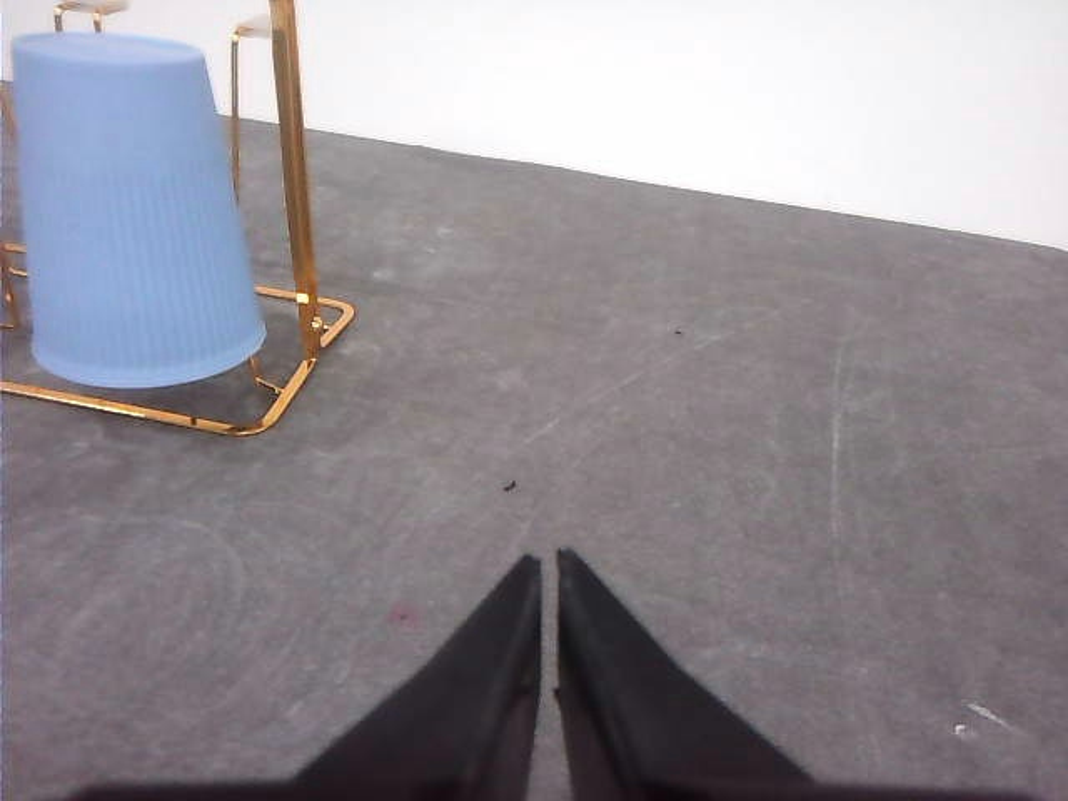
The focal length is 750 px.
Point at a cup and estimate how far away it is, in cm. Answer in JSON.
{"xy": [136, 216], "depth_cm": 24.8}
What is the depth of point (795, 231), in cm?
62.6
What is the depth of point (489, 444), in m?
0.338
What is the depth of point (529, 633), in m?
0.095
